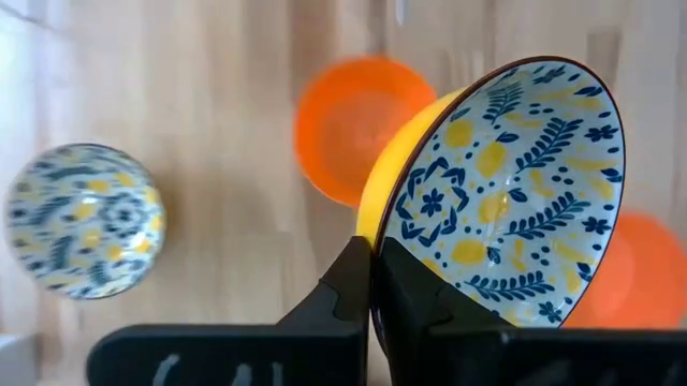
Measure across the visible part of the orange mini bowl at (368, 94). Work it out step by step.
Physical size ≈ 12.6 cm
Edge pixels: (308, 180), (394, 62)
Apparent size = sqrt((394 - 308)^2 + (180 - 62)^2) = 146 px
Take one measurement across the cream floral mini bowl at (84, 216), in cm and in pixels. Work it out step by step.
Physical size ≈ 12.2 cm
Edge pixels: (85, 144), (85, 298)
Apparent size = 298 - 144 = 154 px
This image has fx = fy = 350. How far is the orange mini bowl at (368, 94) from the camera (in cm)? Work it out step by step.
Depth = focal length * physical size / apparent size = 350 * 12.6 / 146 = 30.2 cm
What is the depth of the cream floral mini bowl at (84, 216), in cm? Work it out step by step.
Depth = focal length * physical size / apparent size = 350 * 12.2 / 154 = 27.7 cm
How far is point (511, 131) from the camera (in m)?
0.143
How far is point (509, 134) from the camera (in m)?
0.145
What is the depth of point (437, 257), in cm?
14.8
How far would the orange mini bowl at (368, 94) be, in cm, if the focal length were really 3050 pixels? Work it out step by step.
Depth = focal length * physical size / apparent size = 3050 * 12.6 / 146 = 263.2 cm
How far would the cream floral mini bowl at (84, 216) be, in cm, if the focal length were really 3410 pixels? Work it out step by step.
Depth = focal length * physical size / apparent size = 3410 * 12.2 / 154 = 270.1 cm
